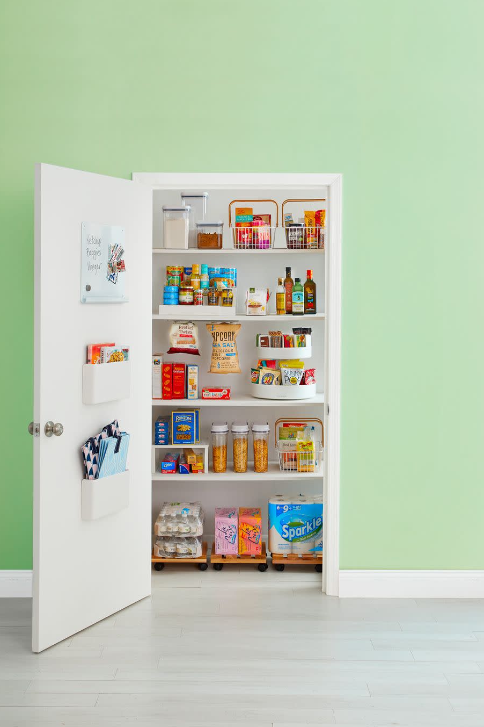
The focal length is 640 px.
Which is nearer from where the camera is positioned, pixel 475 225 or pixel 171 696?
pixel 171 696

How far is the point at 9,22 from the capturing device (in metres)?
3.16

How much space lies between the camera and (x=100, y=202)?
2927 millimetres

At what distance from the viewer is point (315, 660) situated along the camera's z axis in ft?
8.70

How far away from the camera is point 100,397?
2898mm

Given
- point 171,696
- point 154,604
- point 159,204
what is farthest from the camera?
point 159,204

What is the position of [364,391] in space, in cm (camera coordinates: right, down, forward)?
(64, 15, 334)

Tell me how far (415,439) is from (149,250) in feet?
5.49

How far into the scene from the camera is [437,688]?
2461mm

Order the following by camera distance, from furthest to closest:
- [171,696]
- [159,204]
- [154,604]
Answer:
[159,204] → [154,604] → [171,696]

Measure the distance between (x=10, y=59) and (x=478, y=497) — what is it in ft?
10.6

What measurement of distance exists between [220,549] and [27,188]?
2167mm

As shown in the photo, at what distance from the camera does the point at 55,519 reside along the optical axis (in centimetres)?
276

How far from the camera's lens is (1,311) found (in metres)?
3.25

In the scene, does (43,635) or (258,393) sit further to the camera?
(258,393)

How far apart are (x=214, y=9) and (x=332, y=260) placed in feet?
4.51

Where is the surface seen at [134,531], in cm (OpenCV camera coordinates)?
(-53, 83, 318)

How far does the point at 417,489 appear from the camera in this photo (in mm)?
3359

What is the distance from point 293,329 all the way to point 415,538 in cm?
130

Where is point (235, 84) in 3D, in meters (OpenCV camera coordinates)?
(-0.03, -1.41, 3.25)

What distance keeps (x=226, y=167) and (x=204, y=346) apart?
1.08 meters

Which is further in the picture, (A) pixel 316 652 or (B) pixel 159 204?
(B) pixel 159 204

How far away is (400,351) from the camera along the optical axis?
3.33 metres
